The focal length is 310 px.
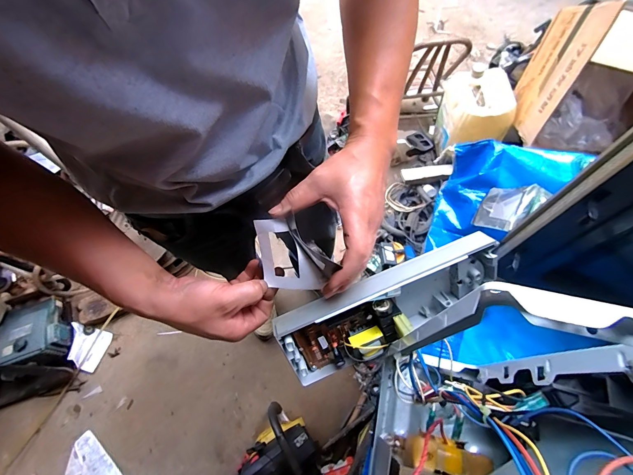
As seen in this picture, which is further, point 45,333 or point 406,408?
point 45,333

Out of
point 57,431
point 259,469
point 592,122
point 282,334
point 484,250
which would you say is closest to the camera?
point 282,334

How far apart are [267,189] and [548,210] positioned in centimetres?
32.1

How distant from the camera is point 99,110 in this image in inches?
8.27

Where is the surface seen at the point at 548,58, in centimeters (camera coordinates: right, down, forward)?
(81.3, -62.9, 106.8)

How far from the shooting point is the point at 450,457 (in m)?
0.259

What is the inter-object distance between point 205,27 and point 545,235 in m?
0.355

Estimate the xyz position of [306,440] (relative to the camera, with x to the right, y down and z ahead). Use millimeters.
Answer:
(-31, 607, 916)

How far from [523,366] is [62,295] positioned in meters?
1.468

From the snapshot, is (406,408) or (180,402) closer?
(406,408)

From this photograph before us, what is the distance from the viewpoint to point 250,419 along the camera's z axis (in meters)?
1.083

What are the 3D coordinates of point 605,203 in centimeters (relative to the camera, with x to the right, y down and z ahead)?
(22.5, -2.6, 23.7)

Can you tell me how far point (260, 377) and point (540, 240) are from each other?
1.062 meters

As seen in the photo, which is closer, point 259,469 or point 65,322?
point 259,469

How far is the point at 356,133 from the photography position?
318 mm

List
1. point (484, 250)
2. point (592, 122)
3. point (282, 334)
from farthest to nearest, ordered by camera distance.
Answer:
point (592, 122)
point (484, 250)
point (282, 334)

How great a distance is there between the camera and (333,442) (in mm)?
997

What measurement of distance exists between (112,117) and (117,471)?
1.312m

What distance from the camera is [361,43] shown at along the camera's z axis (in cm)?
32.0

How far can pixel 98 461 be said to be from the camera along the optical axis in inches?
41.19

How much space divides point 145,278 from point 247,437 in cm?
99.8

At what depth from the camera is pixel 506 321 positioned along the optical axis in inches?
15.25

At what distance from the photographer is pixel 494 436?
32.0 cm
